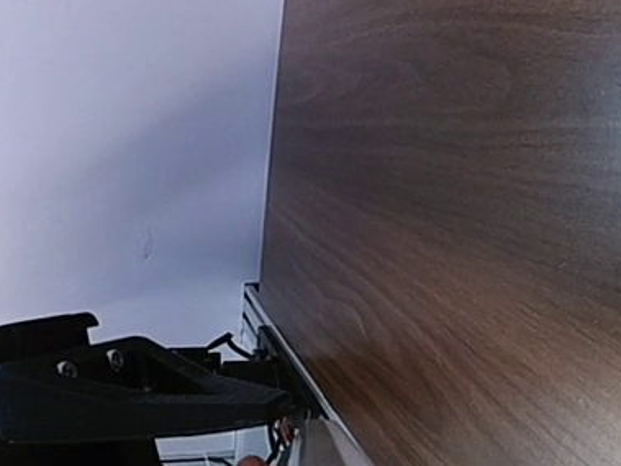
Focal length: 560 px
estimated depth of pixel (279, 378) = 565 mm.
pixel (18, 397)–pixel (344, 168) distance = 354 mm.
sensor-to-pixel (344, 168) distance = 451 mm.
